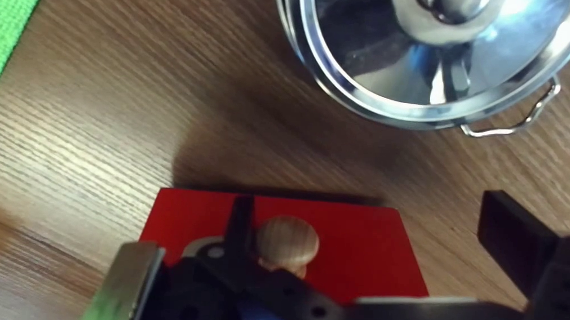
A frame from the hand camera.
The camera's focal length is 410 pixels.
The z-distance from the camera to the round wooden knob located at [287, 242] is seventeen centimetres.
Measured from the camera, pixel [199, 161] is twenty centimetres away.
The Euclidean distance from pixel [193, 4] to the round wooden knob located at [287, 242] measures ten centimetres.
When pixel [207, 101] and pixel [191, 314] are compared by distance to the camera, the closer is pixel [191, 314].
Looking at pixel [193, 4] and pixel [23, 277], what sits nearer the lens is pixel [193, 4].
